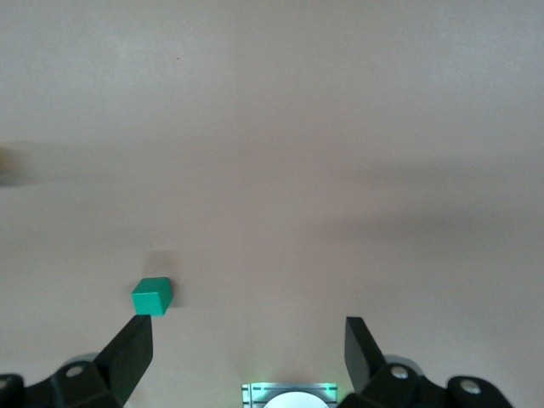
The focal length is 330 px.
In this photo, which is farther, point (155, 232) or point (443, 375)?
point (443, 375)

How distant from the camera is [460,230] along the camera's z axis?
571 millimetres

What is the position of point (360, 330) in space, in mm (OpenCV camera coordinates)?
(35, 50, 131)

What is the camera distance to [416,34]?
1.559 ft

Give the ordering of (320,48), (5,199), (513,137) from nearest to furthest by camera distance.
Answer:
(320,48), (513,137), (5,199)

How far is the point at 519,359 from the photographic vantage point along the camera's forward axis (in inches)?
25.89

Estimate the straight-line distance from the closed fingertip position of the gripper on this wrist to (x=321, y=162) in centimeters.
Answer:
40.3

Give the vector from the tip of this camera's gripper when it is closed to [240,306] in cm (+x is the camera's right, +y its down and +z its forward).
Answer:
(-5.2, 13.3, 46.2)

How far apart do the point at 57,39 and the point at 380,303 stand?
0.69 m

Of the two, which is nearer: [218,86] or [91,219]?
[218,86]

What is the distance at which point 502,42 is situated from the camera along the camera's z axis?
1.565ft

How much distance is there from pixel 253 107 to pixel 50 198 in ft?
1.25

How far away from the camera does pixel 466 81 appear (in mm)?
494

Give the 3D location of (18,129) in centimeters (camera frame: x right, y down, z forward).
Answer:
(-40.8, -12.1, 52.0)

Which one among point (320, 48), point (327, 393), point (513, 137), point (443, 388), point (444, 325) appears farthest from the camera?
point (327, 393)

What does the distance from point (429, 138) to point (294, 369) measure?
1.691ft

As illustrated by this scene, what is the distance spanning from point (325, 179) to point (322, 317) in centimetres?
27.3

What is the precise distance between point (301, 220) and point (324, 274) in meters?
0.11

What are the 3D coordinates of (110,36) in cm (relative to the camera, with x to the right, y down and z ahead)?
(-23.9, -24.7, 47.7)

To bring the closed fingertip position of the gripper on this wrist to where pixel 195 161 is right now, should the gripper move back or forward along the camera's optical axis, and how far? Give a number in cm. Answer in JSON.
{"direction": "forward", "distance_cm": 37.3}

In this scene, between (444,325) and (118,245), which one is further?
(444,325)

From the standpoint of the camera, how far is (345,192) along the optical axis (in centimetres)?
55.2

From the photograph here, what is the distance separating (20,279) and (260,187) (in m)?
0.48

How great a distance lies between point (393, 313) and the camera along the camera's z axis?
0.63 m

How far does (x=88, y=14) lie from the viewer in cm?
46.8

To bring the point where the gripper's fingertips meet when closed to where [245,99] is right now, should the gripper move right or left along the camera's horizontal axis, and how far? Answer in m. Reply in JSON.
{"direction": "left", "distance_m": 0.034}

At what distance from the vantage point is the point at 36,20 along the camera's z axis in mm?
470
